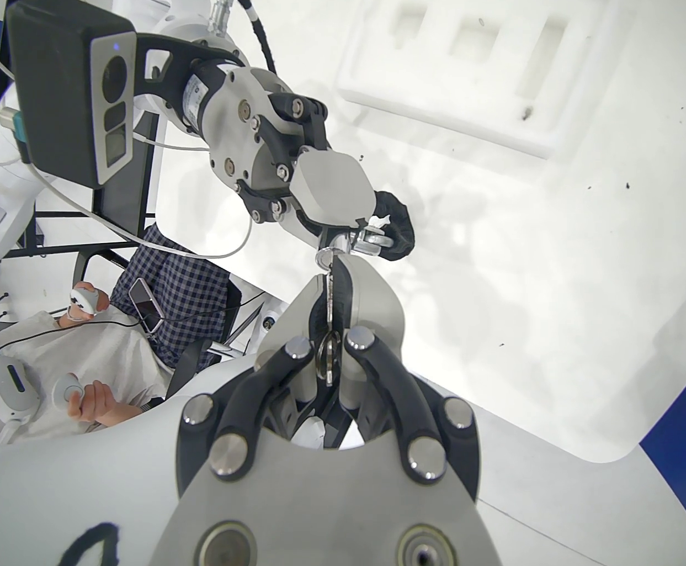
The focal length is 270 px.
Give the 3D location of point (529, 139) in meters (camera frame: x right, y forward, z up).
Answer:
(0.223, 0.299, 0.171)

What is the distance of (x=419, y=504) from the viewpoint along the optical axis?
52 millimetres

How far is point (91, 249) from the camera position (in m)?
0.788

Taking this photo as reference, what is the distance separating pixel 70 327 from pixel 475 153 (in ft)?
3.224

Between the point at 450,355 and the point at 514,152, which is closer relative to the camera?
the point at 514,152

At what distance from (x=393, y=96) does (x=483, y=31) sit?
132 millimetres

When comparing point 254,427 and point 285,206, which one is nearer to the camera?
point 254,427

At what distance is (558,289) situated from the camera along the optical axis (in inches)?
13.73

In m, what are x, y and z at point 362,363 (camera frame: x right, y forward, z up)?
(0.006, 0.079, -0.024)

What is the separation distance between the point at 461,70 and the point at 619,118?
203 mm

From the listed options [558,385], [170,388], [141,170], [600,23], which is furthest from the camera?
[141,170]

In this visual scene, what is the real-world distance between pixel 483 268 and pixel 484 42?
11.46 inches

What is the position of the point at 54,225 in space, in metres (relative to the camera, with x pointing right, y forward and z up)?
(-2.449, 2.038, 0.486)

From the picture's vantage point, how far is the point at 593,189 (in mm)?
313

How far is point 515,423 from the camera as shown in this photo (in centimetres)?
39.8

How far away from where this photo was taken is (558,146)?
0.288 metres

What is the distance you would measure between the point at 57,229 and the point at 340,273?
10.201ft

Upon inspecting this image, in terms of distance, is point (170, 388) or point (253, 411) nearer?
point (253, 411)

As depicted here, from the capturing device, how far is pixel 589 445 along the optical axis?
14.30 inches

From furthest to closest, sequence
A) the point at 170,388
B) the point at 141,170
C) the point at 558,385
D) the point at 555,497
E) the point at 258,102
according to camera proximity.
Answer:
the point at 555,497 → the point at 141,170 → the point at 170,388 → the point at 558,385 → the point at 258,102

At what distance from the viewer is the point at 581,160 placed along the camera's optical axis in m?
0.311

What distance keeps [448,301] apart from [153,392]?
0.840 metres

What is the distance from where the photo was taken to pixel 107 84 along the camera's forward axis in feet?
0.302
